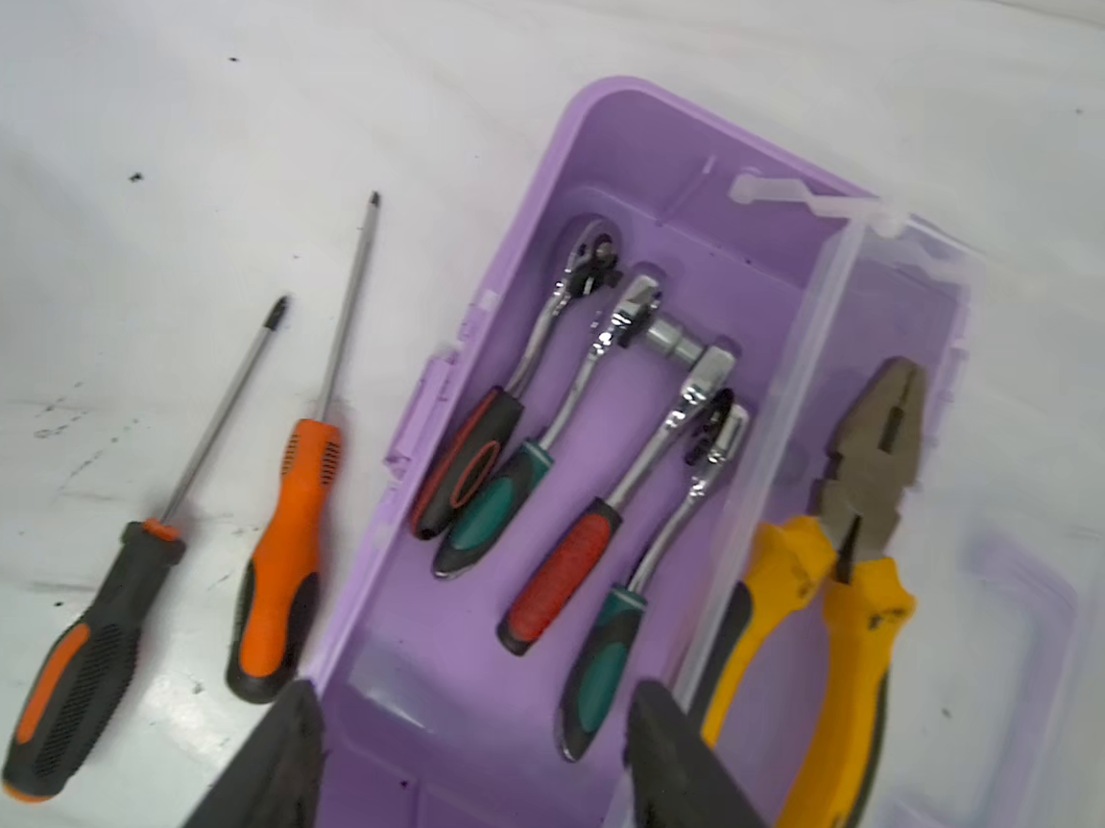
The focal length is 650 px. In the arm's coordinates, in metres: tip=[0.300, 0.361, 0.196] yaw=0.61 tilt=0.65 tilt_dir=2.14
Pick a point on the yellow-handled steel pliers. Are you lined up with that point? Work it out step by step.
Yellow-handled steel pliers: at (830, 545)
Spot straight below the gripper: (449, 575)
Gap right in the picture ≈ 0.112 m
Gap up in the picture ≈ 0.016 m
Picture right, in the arm's axes = (cos(yaw), sin(yaw)) = (cos(0.61), sin(0.61)) = (0.820, 0.573)
Picture up, in the arm's axes = (-sin(yaw), cos(yaw)) = (-0.573, 0.820)
Move = gap right × picture right + gap up × picture up = 0.112 × (0.820, 0.573) + 0.016 × (-0.573, 0.820) = (0.083, 0.077) m
Goal = tip + move = (0.300, 0.361) + (0.083, 0.077) = (0.383, 0.438) m
Distance to move = √(0.083² + 0.077²) = 0.113 m
Lined up (within 0.02 m)? 0.113 ≥ 0.02, so no
